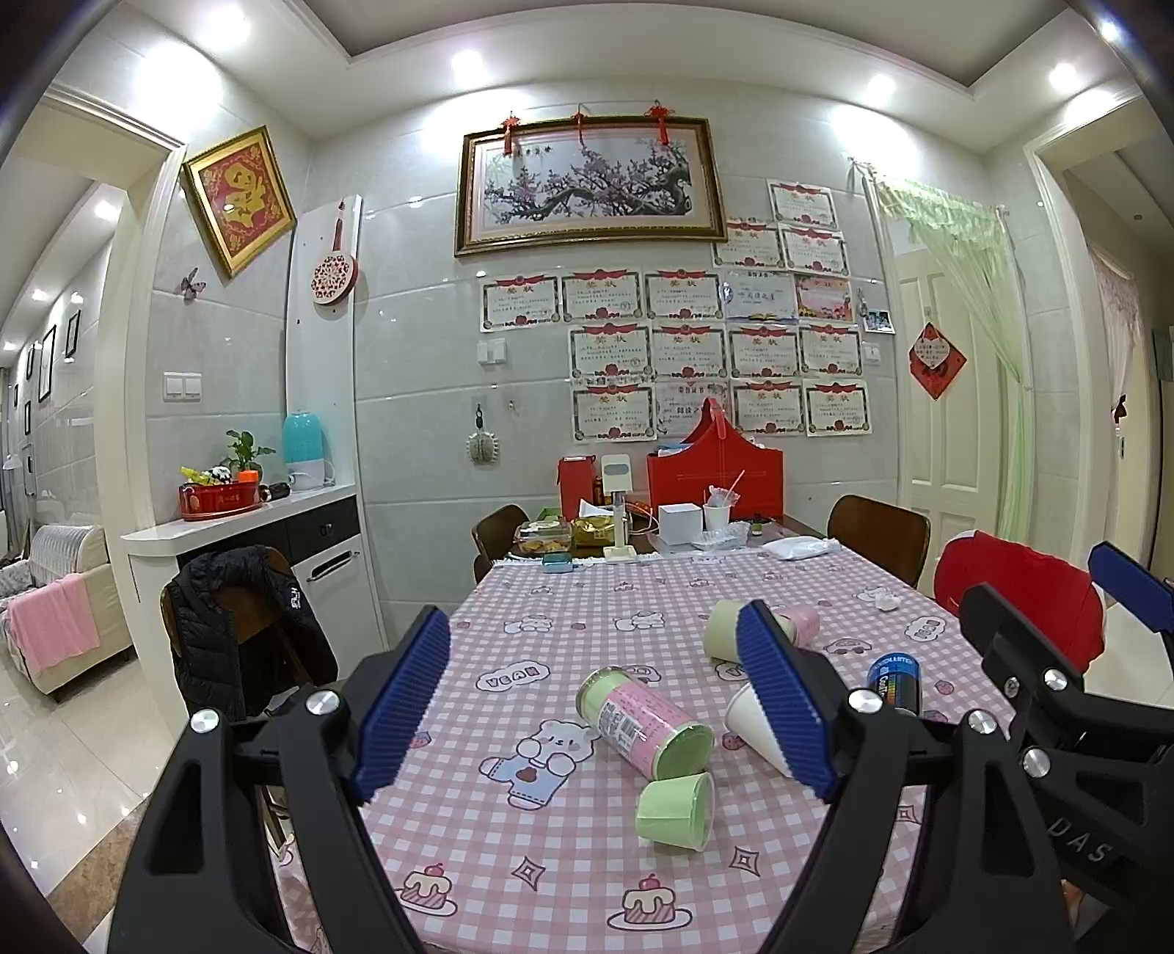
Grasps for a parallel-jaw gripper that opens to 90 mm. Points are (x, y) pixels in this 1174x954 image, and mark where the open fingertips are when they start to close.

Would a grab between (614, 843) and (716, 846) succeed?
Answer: No

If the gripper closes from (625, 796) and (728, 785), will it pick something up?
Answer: Yes

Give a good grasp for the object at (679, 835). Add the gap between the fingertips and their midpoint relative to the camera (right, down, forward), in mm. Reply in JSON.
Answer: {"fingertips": [[630, 794], [718, 836]], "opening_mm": 81, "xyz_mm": [61, 241, 268]}

